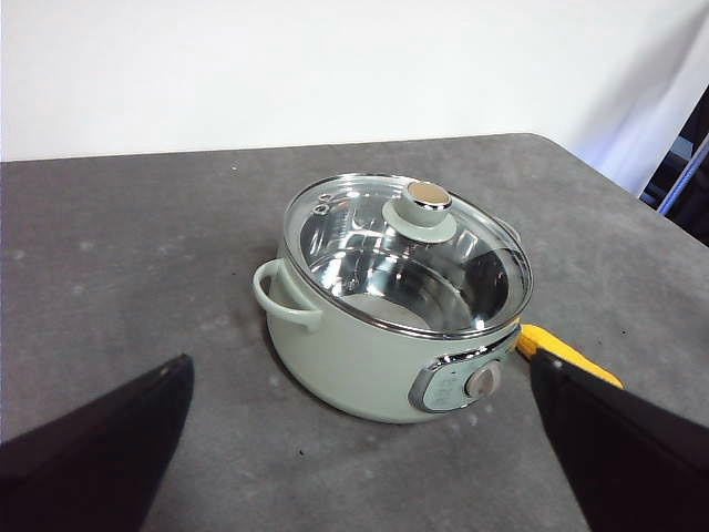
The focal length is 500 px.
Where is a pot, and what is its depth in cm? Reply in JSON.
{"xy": [400, 290], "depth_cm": 58.8}
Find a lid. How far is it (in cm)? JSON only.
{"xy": [441, 279], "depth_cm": 56.1}
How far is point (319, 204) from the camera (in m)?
0.492
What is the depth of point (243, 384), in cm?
47.9
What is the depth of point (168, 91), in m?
0.712
